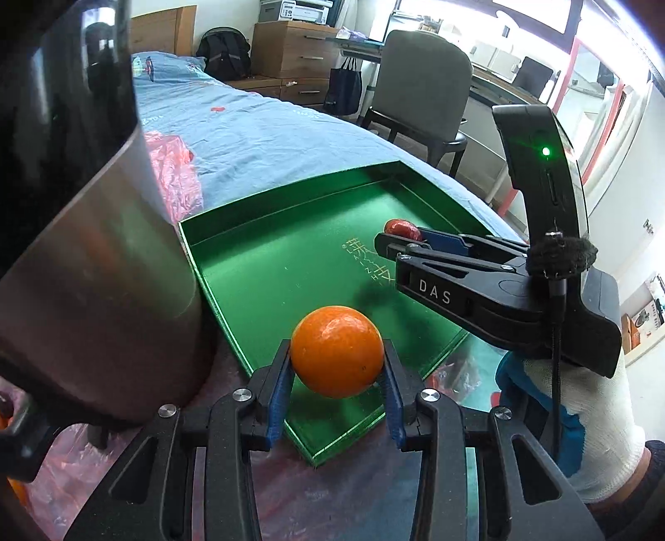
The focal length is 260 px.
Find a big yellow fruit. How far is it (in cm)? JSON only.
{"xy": [336, 344], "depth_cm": 8.9}
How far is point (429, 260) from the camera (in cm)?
12.7
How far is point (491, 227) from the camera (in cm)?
31.9
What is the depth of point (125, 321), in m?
0.078
